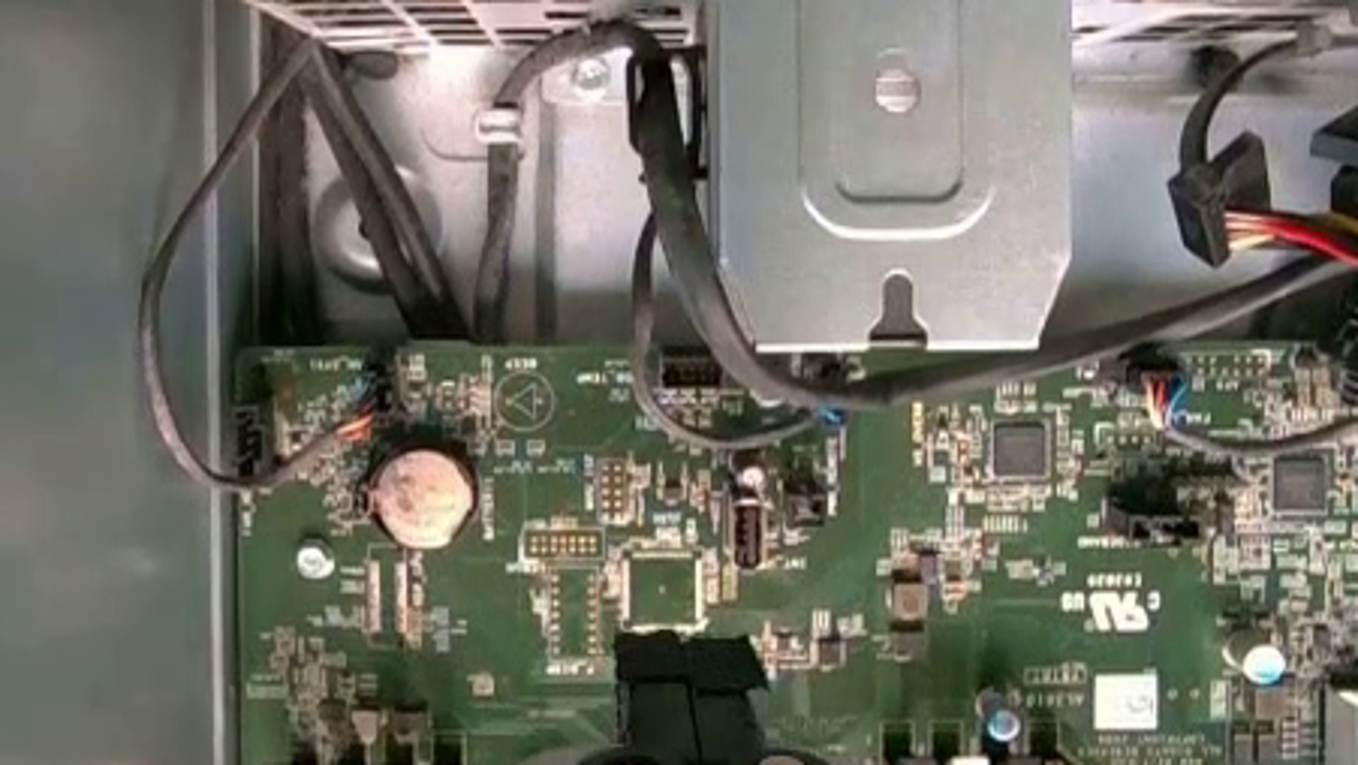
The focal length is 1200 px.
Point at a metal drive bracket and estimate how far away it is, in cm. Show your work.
Position in the image: (895, 64)
Edge pixels: (715, 43), (1067, 43)
Size in pixels = 1067 − 715 = 352 px
Actual size ≈ 4.8 cm
Distance = focal length × actual size / size in pixels = 1200 × 4.8 / 352 = 16.4 cm
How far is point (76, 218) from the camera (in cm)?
18.3
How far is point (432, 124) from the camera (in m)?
0.26
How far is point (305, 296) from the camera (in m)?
0.26
